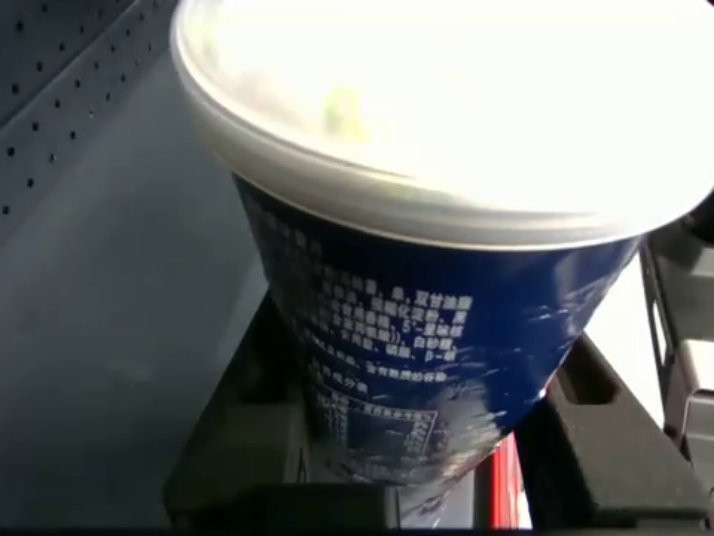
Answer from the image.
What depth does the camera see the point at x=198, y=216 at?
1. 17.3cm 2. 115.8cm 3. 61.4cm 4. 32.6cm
4
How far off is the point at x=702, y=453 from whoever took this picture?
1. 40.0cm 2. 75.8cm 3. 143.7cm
1
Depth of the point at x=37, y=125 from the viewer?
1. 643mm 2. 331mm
2
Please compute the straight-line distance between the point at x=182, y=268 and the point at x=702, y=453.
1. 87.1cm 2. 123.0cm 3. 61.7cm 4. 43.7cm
4
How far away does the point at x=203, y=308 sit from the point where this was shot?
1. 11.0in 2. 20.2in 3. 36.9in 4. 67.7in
1
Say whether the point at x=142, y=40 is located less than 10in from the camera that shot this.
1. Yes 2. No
2
